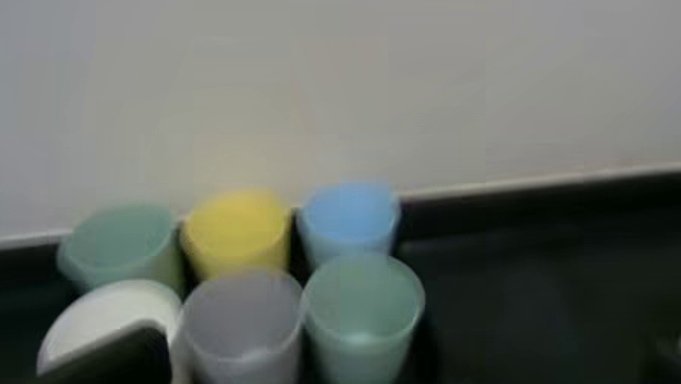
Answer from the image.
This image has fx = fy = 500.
**Question:** Am I right that the spot at (573, 17) is closer to the camera than the spot at (547, 243), or not? (Y/N)
**Answer:** Y.

**Question:** Check if the spot at (469, 246) is closer to camera than the spot at (431, 102). (Y/N)
**Answer:** N.

**Question:** is the spot at (540, 57) closer than 0.2 m to the camera
(Y/N)
**Answer:** N.

**Question:** Give me the depth of the spot at (268, 153). Reply in plain English.
**Answer:** Its depth is about 0.410 m.

**Question:** please estimate depth for the spot at (235, 179)
Reply in plain English.
**Answer:** 0.420 m or so.

